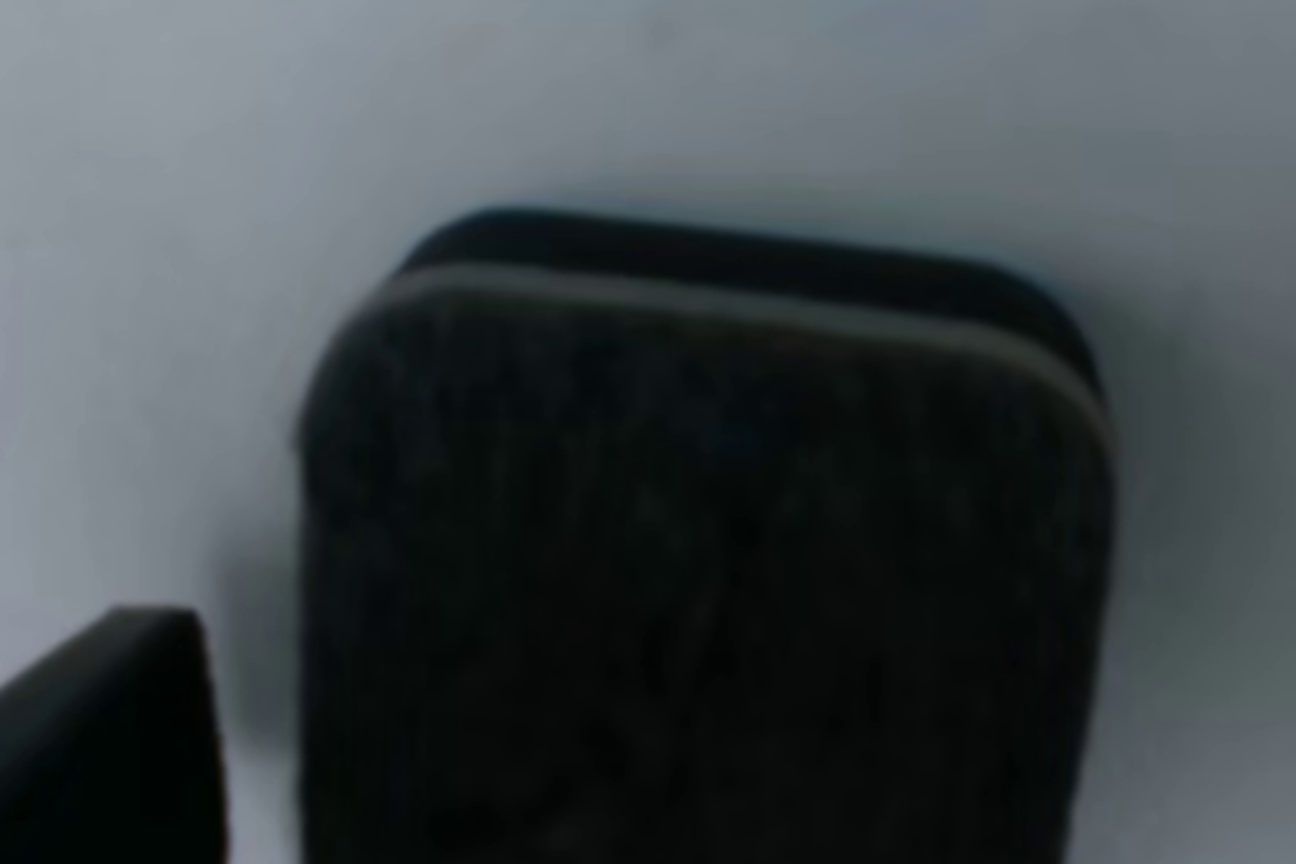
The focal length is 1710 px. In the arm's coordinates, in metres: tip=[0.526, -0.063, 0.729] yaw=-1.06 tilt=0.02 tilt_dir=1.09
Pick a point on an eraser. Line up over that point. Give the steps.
Eraser: at (709, 575)
Spot straight below the gripper: (866, 684)
Error right in the picture ≈ -0.010 m
Error up in the picture ≈ 0.013 m
Picture right, in the arm's axes = (cos(yaw), sin(yaw)) = (cos(-1.06), sin(-1.06)) = (0.489, -0.872)
Picture up, in the arm's axes = (-sin(yaw), cos(yaw)) = (0.872, 0.489)
Move = error right × picture right + error up × picture up = -0.010 × (0.489, -0.872) + 0.013 × (0.872, 0.489) = (0.006, 0.015) m
Goal = tip + move = (0.526, -0.063) + (0.006, 0.015) = (0.532, -0.048) m
Length of the move = √(0.006² + 0.015²) = 0.016 m
Lined up before moving (within 0.02 m)? 0.016 < 0.02, so yes
